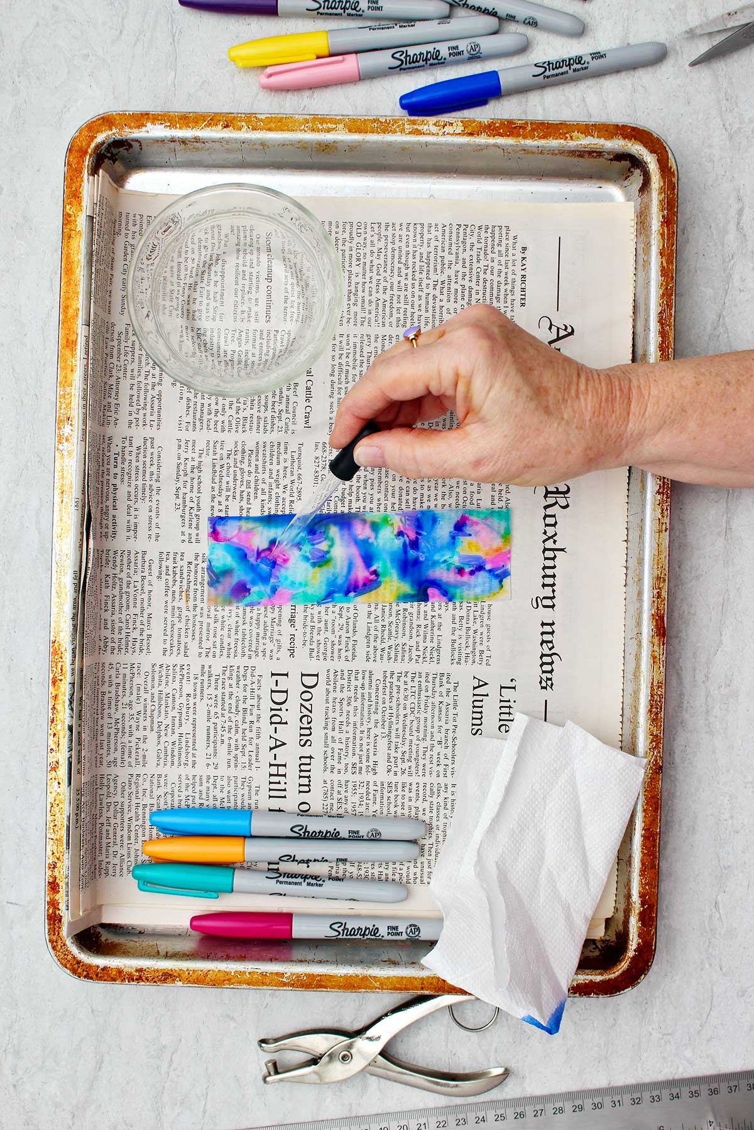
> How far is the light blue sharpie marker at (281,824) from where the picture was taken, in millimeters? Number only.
466
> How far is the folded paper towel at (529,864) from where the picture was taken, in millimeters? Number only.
462
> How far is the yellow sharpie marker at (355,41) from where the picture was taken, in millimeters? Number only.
470
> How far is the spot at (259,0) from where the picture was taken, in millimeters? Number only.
469
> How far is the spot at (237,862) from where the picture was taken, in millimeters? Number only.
476
